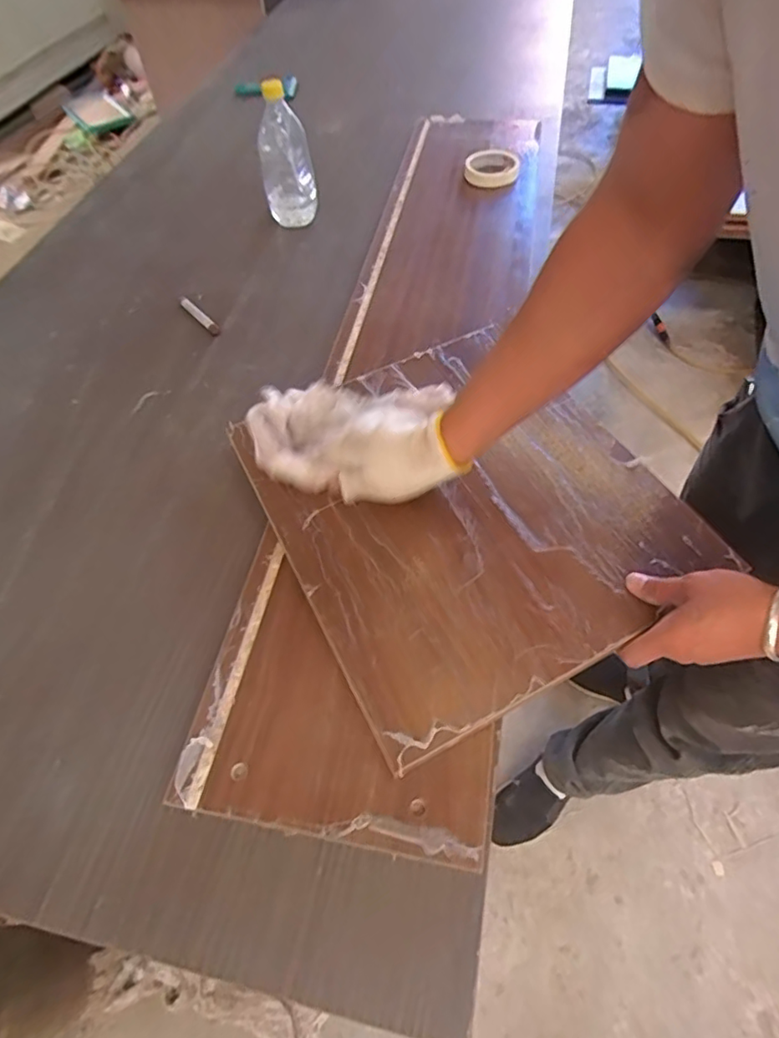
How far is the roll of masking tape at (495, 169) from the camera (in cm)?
98.2
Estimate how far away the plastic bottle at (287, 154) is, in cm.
89.2
